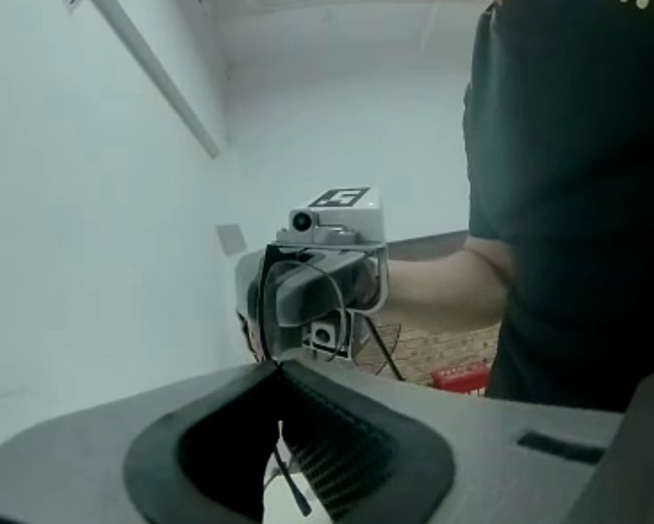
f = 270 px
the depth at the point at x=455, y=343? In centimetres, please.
175.8 centimetres
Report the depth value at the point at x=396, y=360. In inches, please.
68.1 inches
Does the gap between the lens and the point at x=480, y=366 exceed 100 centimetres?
Yes
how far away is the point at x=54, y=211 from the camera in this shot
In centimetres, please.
38.9 centimetres
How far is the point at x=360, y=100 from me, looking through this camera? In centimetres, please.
181.7 centimetres
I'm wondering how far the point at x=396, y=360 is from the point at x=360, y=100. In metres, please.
1.832 metres
